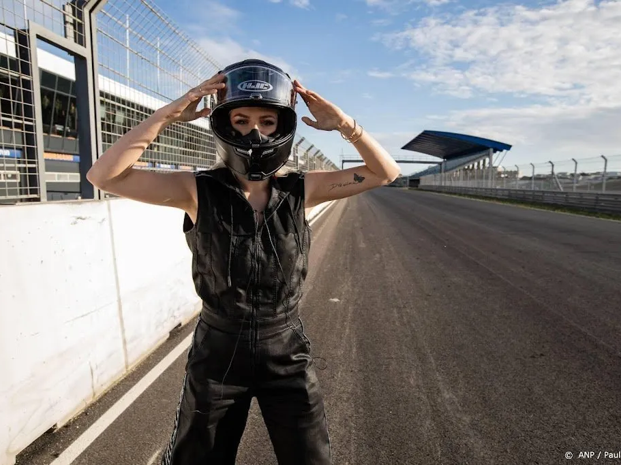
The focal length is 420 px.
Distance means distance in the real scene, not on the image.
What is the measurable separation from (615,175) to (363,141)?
23.4m

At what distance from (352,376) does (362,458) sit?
104 centimetres

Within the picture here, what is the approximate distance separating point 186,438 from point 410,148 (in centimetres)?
7767

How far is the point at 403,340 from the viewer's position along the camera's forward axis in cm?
429

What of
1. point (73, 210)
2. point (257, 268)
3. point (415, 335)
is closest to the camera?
point (257, 268)

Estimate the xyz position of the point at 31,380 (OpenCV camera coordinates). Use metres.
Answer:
(-1.63, 0.87, 2.44)

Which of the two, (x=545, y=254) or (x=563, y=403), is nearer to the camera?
(x=563, y=403)

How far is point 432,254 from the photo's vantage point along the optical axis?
910 centimetres

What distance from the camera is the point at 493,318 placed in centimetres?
492

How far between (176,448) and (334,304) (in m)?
3.92

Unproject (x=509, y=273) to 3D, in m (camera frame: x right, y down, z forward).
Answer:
(3.42, 0.70, 7.19)

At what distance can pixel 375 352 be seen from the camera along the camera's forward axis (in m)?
3.99

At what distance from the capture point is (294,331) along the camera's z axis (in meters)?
1.83

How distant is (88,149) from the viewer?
3.35 meters

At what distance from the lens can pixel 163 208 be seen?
4.27 metres

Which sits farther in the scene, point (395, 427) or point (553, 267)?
point (553, 267)

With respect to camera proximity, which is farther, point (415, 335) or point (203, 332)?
point (415, 335)

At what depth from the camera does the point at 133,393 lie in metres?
3.12

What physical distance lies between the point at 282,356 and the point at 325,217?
1664 cm

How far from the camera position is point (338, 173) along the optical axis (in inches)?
81.7

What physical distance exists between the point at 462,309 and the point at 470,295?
697 mm

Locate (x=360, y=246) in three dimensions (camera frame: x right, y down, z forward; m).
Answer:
(1.22, 0.34, 10.28)

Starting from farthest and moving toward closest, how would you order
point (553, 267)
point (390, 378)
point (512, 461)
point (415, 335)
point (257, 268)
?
point (553, 267) → point (415, 335) → point (390, 378) → point (512, 461) → point (257, 268)
